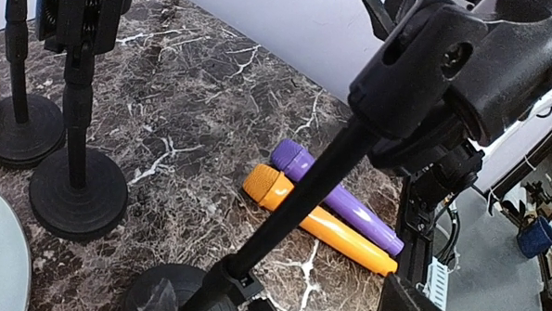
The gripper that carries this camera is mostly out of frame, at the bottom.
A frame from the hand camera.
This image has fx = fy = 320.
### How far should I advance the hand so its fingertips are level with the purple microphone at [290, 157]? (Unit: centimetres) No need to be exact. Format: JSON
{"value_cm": 30}

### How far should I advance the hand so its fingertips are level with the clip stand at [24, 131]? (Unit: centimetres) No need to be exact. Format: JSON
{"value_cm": 19}

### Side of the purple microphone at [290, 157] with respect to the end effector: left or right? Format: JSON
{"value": "right"}

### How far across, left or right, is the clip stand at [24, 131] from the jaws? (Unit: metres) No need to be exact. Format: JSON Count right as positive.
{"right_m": -0.28}

